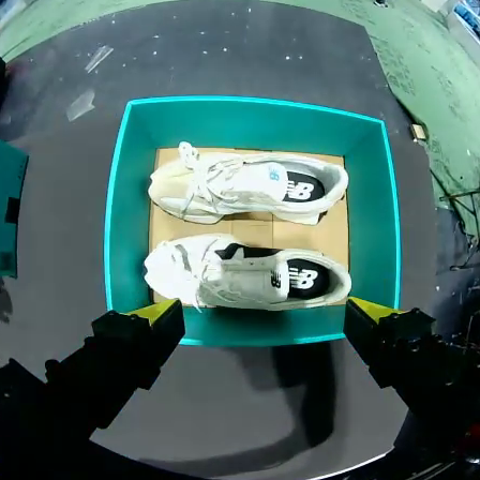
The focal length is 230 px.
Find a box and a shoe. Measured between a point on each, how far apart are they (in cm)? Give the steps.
Box: pixel (257, 228), depth ~ 37.5 cm
Shoe: pixel (210, 269), depth ~ 27.6 cm
Gap across the image ~ 7.4 cm
Depth gap = 37.5 - 27.6 = 9.9 cm
Total distance = sqrt(gap across the image**2 + depth gap**2) = sqrt(7.4**2 + 9.9**2) = 12.4 cm
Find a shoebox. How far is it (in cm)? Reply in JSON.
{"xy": [362, 226], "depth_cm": 35.3}
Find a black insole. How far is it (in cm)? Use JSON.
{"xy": [305, 189], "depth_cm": 34.7}
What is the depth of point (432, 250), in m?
0.436
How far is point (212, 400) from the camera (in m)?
0.329
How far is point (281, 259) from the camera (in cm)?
27.8
